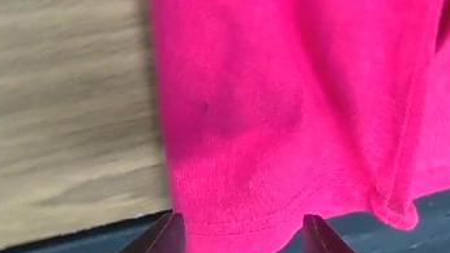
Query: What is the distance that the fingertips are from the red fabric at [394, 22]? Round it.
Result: Distance is 8 centimetres.
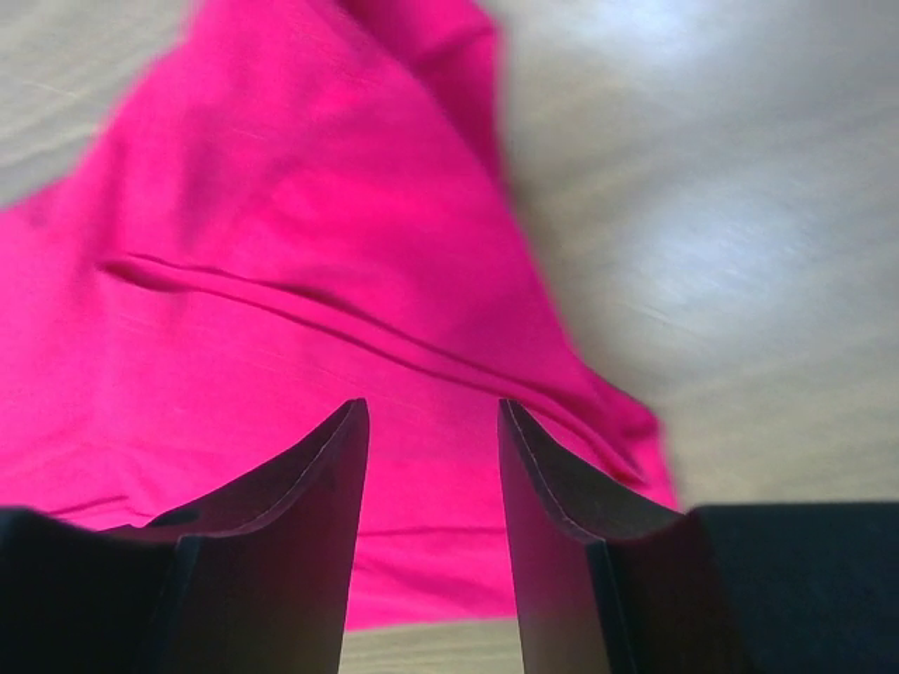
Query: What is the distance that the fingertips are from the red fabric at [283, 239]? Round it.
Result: Distance is 8 centimetres.
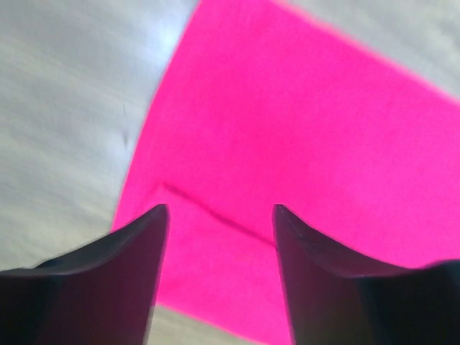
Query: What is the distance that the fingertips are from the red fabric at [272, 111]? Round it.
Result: Distance is 13 centimetres.
